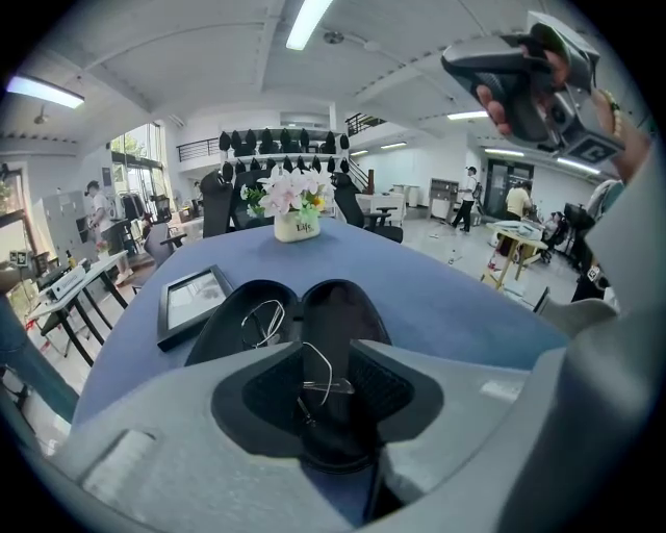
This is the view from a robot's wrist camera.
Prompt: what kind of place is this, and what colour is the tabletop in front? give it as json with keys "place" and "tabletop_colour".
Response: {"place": "indoor workspace", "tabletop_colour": "blue"}

Prompt: Find the depth of the point @ (x=344, y=313). Give it in feet.
Response: Roughly 0.6ft from the viewpoint.

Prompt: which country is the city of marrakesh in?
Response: marrakesh is in morocco.

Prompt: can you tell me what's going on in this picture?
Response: a gripper is reaching over a blue table with a black case-like object, thin-framed glasses, a picture frame and a pot of flowers, while a hand holds another device at the upper right and people stand around the big room behind.

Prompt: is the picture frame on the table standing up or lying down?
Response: it's lying down on the table.

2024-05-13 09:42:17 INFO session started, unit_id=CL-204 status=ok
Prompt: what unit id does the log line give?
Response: the unit id is CL-204.

